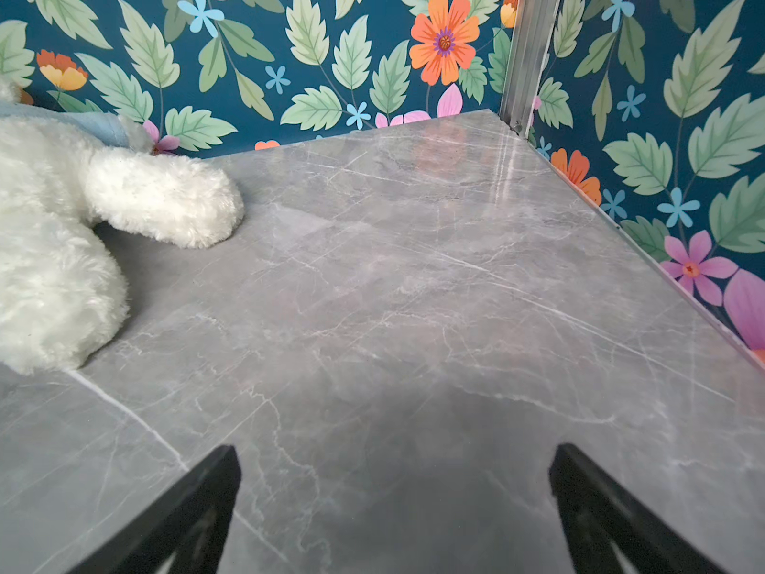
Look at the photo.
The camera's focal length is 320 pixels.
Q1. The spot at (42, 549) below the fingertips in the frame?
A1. yes

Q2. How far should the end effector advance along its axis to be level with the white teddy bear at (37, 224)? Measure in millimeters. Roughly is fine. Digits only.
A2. 131

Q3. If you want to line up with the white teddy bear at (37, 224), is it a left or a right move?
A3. left

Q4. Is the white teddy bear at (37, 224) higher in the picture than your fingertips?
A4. yes

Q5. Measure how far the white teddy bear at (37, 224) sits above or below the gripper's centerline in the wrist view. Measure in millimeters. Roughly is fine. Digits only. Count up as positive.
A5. 27

